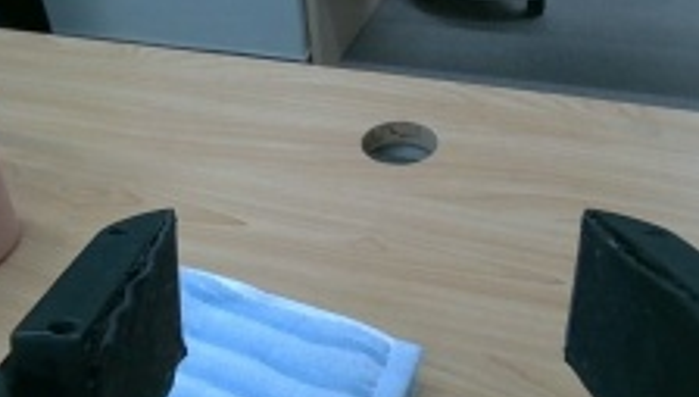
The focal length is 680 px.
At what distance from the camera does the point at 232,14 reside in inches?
62.44

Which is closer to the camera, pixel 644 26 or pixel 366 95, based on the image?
pixel 366 95

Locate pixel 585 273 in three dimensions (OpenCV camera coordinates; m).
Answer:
(0.032, 0.010, 0.095)

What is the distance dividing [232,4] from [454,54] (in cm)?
56.2

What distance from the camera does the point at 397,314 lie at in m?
0.33

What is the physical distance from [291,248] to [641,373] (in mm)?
296

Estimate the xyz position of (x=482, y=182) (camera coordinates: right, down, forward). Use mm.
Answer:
(78, -9, 407)

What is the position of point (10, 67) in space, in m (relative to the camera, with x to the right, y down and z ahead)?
(-0.289, -0.112, 0.566)

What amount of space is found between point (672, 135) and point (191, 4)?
1.37m

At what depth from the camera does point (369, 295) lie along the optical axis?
0.34 meters

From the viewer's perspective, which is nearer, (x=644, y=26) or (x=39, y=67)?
(x=39, y=67)

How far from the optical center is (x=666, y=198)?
0.39 meters

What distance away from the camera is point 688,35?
1729 mm

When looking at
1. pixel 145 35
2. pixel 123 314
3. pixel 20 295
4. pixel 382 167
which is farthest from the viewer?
pixel 145 35

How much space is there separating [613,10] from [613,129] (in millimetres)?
1576

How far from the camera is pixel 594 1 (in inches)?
74.94

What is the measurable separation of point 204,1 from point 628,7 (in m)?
1.13

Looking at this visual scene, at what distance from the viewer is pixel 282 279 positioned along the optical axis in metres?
0.35

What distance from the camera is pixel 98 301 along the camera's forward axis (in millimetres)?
72

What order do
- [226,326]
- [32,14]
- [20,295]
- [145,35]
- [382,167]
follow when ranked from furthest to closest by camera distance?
1. [145,35]
2. [32,14]
3. [382,167]
4. [20,295]
5. [226,326]

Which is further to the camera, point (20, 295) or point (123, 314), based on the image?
point (20, 295)

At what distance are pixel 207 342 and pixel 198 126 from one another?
0.21m

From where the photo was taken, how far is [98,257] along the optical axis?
0.270ft
